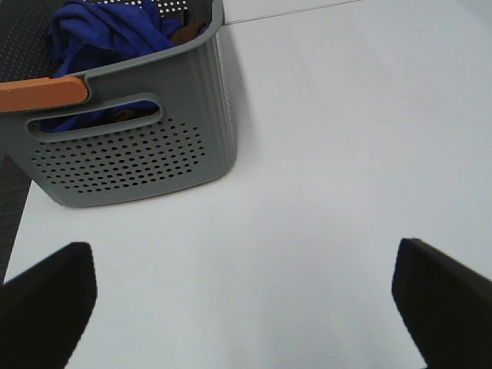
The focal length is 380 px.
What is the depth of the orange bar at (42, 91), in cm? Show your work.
Physical size ≈ 2.5 cm
Opposite edges: (41, 78), (45, 108)
Apparent size = √((45 - 41)² + (108 - 78)²) = 30 px
Distance = focal length × physical size / apparent size = 380 × 2.5 / 30 = 31.7 cm
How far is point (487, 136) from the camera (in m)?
0.465
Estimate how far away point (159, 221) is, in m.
0.439
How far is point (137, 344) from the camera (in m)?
0.354
